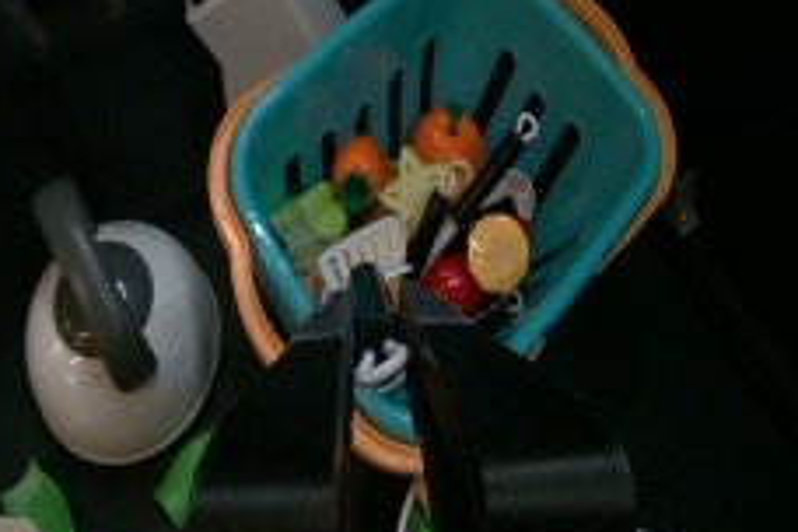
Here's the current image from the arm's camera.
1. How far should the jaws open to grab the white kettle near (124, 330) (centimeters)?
11.2
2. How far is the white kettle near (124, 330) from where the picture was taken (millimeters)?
286
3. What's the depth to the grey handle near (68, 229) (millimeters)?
276
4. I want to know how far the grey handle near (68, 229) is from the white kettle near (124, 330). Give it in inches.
1.9
